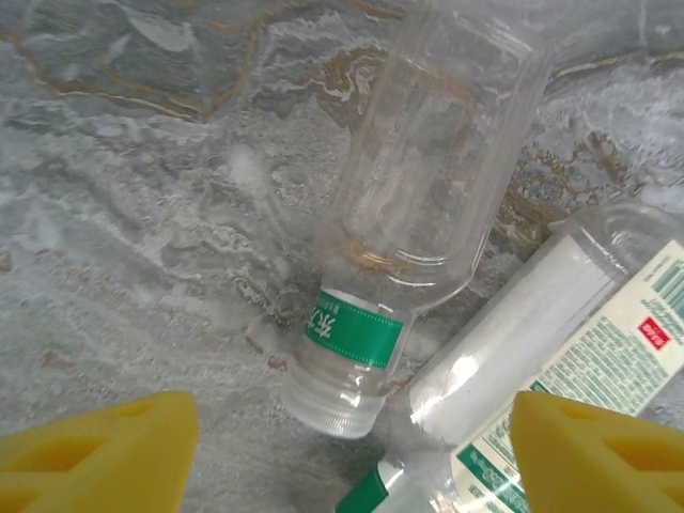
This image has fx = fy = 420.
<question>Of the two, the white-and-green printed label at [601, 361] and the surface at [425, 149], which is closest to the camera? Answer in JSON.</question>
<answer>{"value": "white-and-green printed label at [601, 361]"}</answer>
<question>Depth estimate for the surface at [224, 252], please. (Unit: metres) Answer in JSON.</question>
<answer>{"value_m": 0.191}</answer>
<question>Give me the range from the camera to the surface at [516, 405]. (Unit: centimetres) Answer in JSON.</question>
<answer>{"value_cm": 8.9}</answer>
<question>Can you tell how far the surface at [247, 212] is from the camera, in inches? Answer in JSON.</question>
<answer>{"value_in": 7.5}</answer>
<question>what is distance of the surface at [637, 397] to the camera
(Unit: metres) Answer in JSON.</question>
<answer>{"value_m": 0.147}</answer>
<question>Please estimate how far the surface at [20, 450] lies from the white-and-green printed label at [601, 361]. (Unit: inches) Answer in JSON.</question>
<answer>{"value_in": 6.3}</answer>
